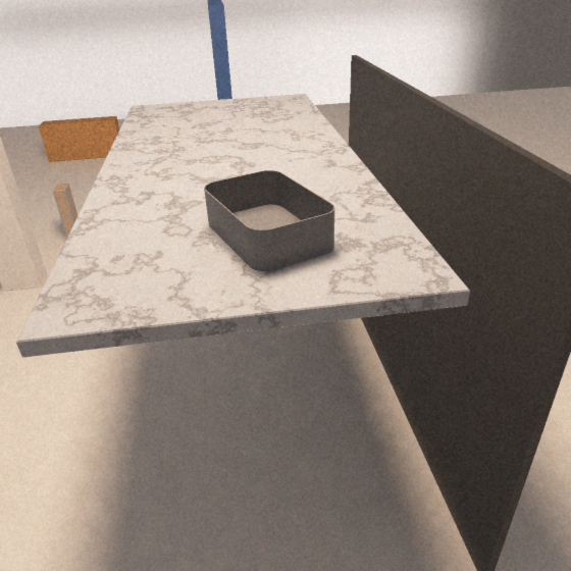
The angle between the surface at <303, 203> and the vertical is 0 degrees.
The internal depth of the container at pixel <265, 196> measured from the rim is 0.07 m.
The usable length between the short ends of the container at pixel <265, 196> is 0.24 m.
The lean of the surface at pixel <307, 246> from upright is 0 degrees.
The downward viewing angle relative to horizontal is 33 degrees.
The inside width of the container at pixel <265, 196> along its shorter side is 0.16 m.
